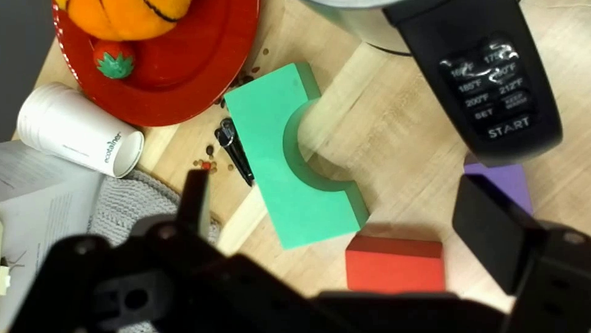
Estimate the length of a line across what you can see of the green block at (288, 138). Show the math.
Physical span ≈ 15.1 cm
Endpoints: (263, 76), (328, 238)
Span in pixels = √((328 − 263)² + (238 − 76)²) = 175 px
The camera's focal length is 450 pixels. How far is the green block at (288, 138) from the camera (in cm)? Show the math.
Distance from the camera = focal length × physical span ÷ span in pixels = 450 × 15.1 ÷ 175 = 38.8 cm
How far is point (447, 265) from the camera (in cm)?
38.8
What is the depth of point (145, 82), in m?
0.484
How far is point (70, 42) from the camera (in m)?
0.508
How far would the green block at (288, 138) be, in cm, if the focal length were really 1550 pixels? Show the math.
Distance from the camera = focal length × physical span ÷ span in pixels = 1550 × 15.1 ÷ 175 = 133.7 cm
